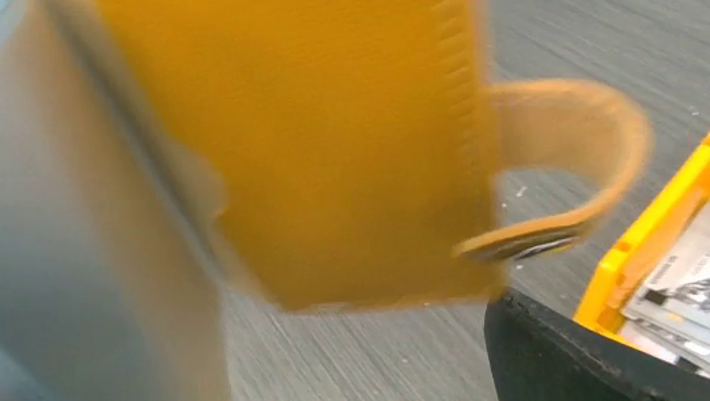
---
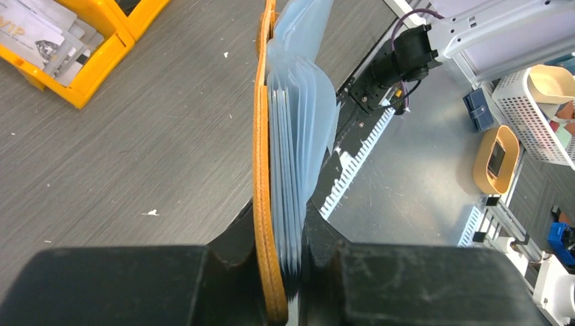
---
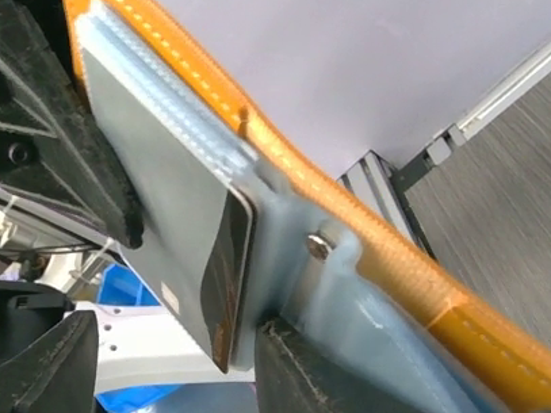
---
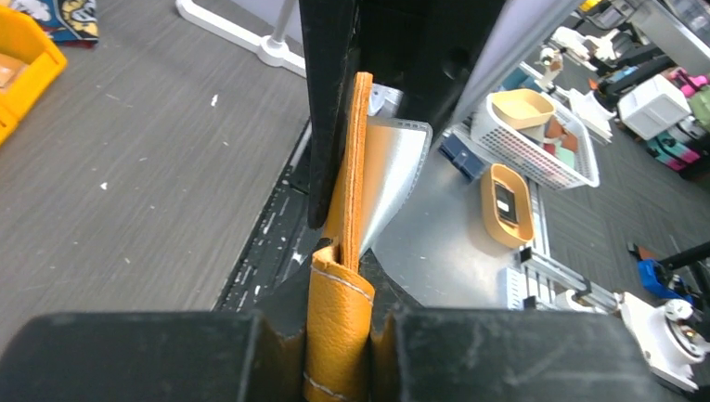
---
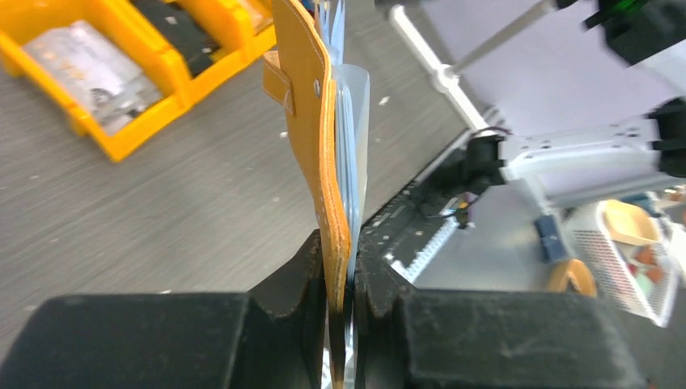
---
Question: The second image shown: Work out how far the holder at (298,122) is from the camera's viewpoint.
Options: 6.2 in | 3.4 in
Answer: 3.4 in

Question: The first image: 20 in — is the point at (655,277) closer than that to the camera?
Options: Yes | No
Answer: Yes

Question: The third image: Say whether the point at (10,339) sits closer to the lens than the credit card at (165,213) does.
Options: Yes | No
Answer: No

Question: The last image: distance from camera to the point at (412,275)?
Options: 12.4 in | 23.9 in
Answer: 23.9 in

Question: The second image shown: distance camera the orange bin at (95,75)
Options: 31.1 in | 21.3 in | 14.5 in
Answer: 14.5 in

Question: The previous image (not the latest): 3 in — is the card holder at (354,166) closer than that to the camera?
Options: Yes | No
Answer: No

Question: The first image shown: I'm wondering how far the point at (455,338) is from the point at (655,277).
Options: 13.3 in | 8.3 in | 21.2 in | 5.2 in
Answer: 5.2 in

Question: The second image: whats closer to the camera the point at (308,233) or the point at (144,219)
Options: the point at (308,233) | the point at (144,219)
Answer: the point at (308,233)

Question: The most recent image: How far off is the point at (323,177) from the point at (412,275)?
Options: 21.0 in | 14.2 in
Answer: 21.0 in

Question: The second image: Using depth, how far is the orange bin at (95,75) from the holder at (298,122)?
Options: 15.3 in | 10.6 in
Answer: 15.3 in

